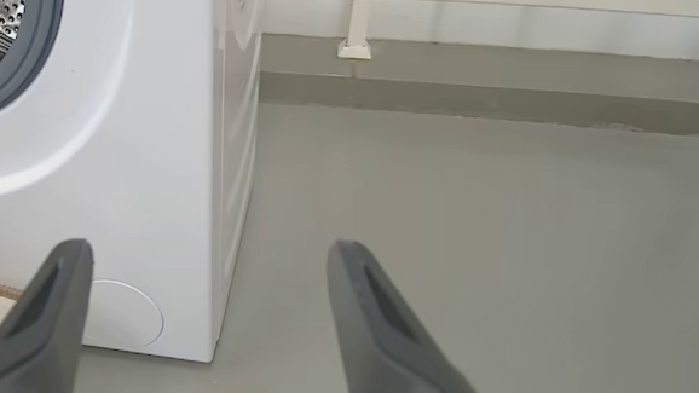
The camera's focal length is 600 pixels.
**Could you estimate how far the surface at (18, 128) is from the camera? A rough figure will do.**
~49 centimeters

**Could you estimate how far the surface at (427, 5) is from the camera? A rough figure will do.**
~140 centimeters

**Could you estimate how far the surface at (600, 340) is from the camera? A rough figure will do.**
~80 centimeters

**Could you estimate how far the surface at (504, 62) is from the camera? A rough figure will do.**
~139 centimeters

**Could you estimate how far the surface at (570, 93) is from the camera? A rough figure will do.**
~128 centimeters

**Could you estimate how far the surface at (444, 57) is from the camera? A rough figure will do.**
~138 centimeters

